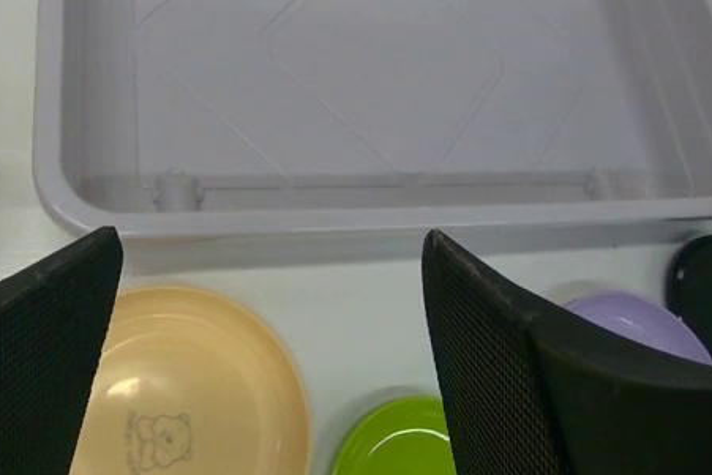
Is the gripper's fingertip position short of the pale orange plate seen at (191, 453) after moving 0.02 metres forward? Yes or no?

Yes

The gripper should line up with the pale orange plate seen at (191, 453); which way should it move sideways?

Left

